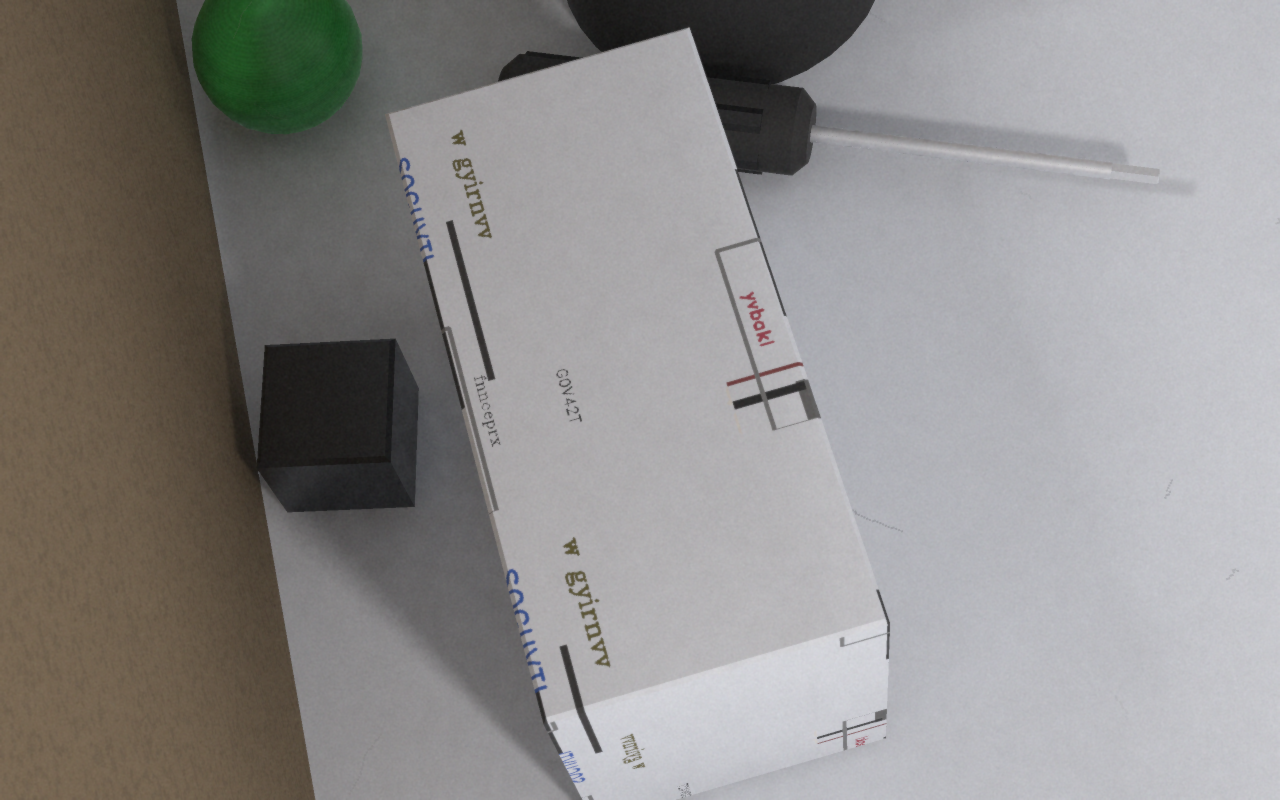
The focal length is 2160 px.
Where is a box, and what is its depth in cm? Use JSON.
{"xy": [643, 427], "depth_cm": 37.3}
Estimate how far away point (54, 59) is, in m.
0.366
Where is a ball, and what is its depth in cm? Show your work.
Position in the image: (277, 60)
Opposite edges: (194, 67), (360, 67)
Apparent size = 360 − 194 = 166 px
Actual size ≈ 3.6 cm
Distance from the camera = focal length × actual size / apparent size = 2160 × 3.6 / 166 = 46.8 cm
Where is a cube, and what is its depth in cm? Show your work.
Position in the image: (338, 425)
Opposite edges: (334, 342), (341, 509)
Apparent size = √((341 − 334)² + (509 − 342)²) = 167 px
Actual size ≈ 3.6 cm
Distance from the camera = focal length × actual size / apparent size = 2160 × 3.6 / 167 = 46.6 cm
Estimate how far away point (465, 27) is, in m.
0.500
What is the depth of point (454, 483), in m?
0.454
